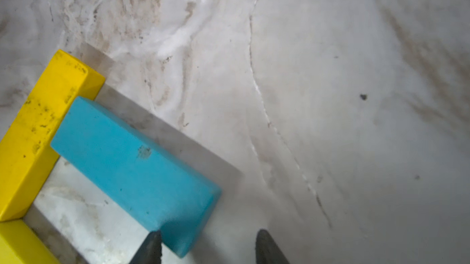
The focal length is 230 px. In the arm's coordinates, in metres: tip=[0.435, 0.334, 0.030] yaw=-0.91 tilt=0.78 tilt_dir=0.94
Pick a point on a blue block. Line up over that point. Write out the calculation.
Blue block: at (135, 172)
Going straight down, the gripper lands at: (215, 239)
Error right in the image ≈ -0.035 m
Error up in the image ≈ 0.027 m
Image right, in the arm's axes = (cos(yaw), sin(yaw)) = (cos(-0.91), sin(-0.91)) = (0.614, -0.790)
Image up, in the arm's axes = (-sin(yaw), cos(yaw)) = (0.790, 0.614)
Move = error right × image right + error up × image up = -0.035 × (0.614, -0.790) + 0.027 × (0.790, 0.614) = (0.000, 0.044) m
New position = tip + move = (0.435, 0.334) + (0.000, 0.044) = (0.435, 0.378) m
Distance to move = √(0.000² + 0.044²) = 0.044 m
Lined up before the move (within 0.02 m)? 0.044 ≥ 0.02, so no
